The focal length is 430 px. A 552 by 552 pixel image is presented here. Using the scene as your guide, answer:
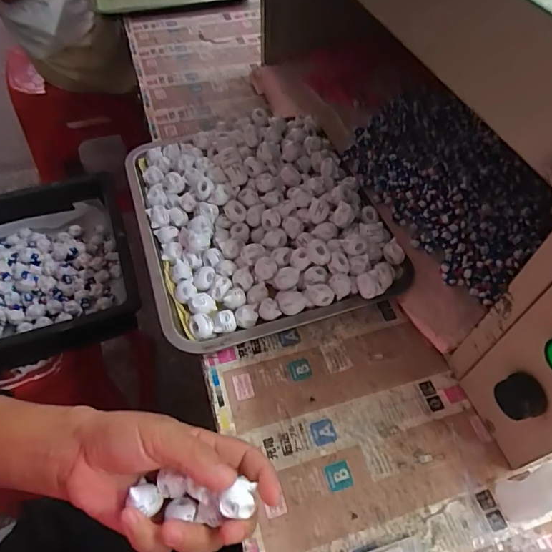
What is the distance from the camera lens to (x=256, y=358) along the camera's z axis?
16.21 inches

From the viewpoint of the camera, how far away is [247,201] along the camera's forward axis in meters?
0.496

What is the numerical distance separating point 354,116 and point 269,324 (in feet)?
1.304

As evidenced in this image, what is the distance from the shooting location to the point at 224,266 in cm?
44.9

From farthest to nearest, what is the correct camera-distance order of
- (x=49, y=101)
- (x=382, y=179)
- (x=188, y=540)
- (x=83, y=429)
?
(x=49, y=101) > (x=382, y=179) > (x=83, y=429) > (x=188, y=540)

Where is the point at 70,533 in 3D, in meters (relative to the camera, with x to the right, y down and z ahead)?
(-0.194, 0.243, 0.415)

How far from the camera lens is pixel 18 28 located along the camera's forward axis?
1159 millimetres

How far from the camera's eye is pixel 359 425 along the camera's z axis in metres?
0.376

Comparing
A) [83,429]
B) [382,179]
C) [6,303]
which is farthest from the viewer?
[6,303]

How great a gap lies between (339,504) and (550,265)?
0.764 feet

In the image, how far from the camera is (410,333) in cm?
43.4

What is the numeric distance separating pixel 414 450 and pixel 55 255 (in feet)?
2.255

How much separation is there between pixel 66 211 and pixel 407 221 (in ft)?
2.224

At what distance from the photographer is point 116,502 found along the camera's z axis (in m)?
0.283

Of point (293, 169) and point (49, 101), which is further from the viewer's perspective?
point (49, 101)

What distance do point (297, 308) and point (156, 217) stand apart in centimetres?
19.9

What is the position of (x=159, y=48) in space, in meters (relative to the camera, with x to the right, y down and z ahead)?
(-0.228, -0.446, 0.848)

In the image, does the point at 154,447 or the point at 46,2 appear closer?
the point at 154,447

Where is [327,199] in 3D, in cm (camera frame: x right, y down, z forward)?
(5.8, -8.6, 48.5)

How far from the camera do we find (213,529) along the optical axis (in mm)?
276

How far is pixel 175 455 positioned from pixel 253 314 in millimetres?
173

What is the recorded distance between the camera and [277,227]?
0.463 meters

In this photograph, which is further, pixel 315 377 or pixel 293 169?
pixel 293 169
